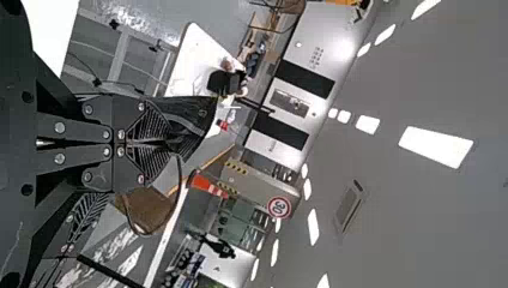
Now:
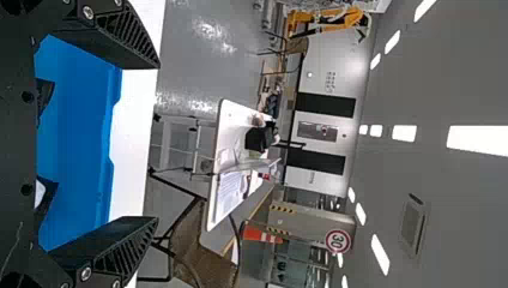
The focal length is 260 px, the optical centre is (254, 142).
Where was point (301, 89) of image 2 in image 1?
[286, 57]
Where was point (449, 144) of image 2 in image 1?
[401, 143]
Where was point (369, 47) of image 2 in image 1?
[363, 32]
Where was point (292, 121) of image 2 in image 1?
[269, 87]
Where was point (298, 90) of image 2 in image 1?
[283, 57]
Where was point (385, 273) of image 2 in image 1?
[312, 243]
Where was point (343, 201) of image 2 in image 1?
[295, 175]
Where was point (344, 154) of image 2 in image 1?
[308, 131]
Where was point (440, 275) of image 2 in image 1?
[356, 252]
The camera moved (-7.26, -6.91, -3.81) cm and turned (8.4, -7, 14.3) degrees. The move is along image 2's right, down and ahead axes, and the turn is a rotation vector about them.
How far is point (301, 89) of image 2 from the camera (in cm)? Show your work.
In image 1: (286, 57)
Lens distortion: small
With the camera's turn undone = (286, 57) rotated by (-8.4, 7, -14.3) degrees = (300, 87)
Parallax in y = 87 - 89 = -2 px, too small to triangulate
Estimated depth: about 888.8 cm
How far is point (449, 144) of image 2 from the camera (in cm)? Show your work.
In image 1: (401, 143)
Lens distortion: small
With the camera's turn undone = (401, 143) rotated by (-8.4, 7, -14.3) degrees = (446, 139)
Parallax in y = 139 - 144 = -5 px, too small to triangulate
Estimated depth: about 309.2 cm
